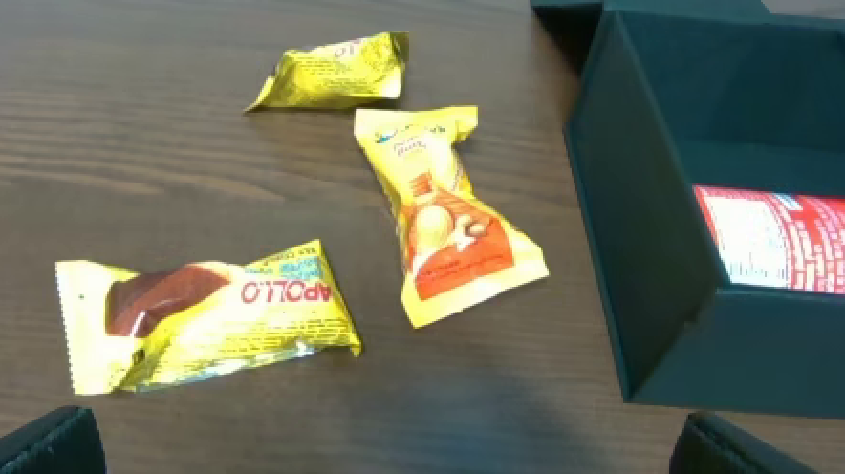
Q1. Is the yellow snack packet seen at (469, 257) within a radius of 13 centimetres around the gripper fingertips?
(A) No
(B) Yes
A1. A

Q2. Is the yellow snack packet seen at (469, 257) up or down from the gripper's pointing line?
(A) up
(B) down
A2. B

